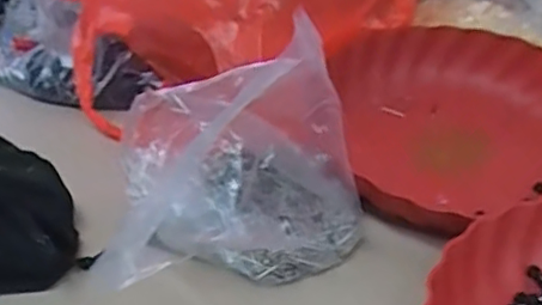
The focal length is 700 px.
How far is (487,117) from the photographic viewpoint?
2.034ft

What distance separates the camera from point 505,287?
17.54 inches

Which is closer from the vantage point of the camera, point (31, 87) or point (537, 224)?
point (537, 224)

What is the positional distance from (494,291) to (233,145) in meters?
0.19

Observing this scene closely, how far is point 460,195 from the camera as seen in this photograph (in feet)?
1.82

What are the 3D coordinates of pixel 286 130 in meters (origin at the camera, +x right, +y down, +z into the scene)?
(0.010, -0.013, 0.440)

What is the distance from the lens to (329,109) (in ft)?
1.45

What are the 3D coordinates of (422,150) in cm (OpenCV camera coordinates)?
(12.9, -0.2, 59.3)

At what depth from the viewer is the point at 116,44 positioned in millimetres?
712

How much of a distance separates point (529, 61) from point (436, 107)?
0.10 metres

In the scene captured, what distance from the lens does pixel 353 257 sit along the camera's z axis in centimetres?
49.5

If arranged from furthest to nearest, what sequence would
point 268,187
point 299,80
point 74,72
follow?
point 74,72 > point 268,187 > point 299,80

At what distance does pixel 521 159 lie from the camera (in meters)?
0.57

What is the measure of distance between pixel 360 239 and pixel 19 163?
0.26 meters

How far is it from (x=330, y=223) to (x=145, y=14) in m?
0.27

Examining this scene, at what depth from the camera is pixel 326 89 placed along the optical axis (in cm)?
42.9

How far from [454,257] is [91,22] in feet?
1.32

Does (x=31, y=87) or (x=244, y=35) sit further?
(x=31, y=87)

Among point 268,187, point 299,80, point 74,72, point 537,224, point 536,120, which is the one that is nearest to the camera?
point 299,80

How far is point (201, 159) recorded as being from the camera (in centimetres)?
41.0

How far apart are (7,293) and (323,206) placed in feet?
0.75

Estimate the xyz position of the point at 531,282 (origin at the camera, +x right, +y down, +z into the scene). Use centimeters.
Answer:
(17.3, 8.7, 45.7)

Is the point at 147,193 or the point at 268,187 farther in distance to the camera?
the point at 268,187
